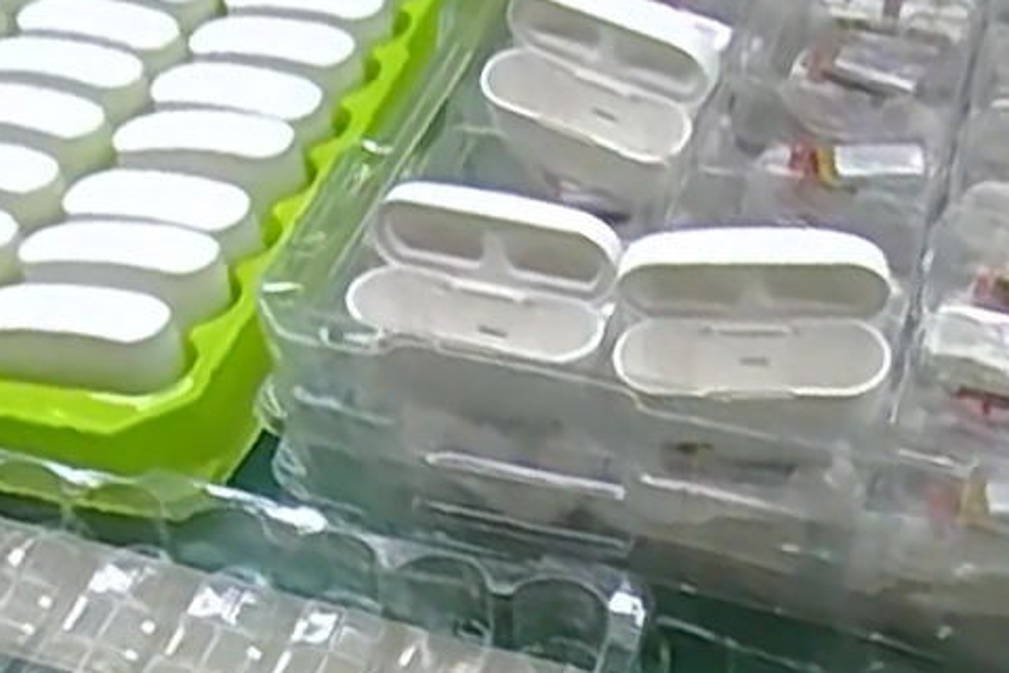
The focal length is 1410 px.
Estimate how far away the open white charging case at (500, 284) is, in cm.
36.1
